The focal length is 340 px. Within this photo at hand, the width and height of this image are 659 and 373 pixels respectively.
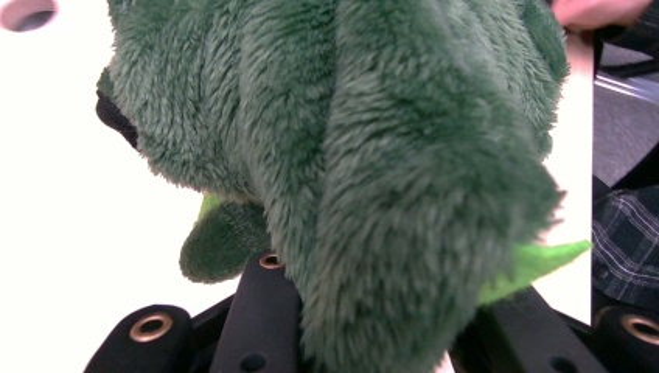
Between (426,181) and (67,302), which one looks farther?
(67,302)

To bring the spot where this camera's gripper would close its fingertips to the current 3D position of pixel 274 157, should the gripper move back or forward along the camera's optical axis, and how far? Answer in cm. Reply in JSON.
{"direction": "back", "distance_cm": 4.0}

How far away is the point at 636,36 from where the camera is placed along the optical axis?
0.319 metres

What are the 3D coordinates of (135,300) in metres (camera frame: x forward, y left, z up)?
(0.215, 0.124, -0.073)

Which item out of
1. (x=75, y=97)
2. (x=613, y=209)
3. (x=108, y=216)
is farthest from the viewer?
(x=613, y=209)

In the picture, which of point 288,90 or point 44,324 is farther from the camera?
point 44,324

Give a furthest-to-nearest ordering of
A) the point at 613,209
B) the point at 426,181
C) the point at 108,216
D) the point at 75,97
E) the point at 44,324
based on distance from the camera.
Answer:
the point at 613,209, the point at 75,97, the point at 108,216, the point at 44,324, the point at 426,181

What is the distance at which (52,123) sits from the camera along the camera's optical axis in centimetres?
26.4

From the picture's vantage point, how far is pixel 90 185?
0.245m

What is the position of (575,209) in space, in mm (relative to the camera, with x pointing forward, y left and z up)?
(265, -195, -18)

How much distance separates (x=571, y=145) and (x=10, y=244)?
43.4cm

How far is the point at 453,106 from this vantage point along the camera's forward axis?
6.1cm

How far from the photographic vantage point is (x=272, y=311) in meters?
0.065

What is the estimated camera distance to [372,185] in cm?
6.1

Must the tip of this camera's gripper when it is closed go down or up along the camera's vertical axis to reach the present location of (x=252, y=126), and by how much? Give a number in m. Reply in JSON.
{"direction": "up", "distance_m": 0.021}

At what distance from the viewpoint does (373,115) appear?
0.207 feet

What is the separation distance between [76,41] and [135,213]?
0.603 feet

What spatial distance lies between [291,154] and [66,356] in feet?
0.738

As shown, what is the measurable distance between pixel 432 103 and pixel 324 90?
0.023 metres

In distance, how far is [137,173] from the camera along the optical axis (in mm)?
251

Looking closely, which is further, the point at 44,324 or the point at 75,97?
the point at 75,97

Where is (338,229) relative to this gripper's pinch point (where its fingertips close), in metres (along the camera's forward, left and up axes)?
(-0.050, 0.008, 0.000)

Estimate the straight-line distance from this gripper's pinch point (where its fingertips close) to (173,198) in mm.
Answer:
181

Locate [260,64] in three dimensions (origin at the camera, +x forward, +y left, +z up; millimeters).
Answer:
(74, 15, 27)

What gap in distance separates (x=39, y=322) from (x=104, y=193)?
88 millimetres

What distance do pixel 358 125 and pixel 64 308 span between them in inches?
9.57

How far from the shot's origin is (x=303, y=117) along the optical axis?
0.234 ft
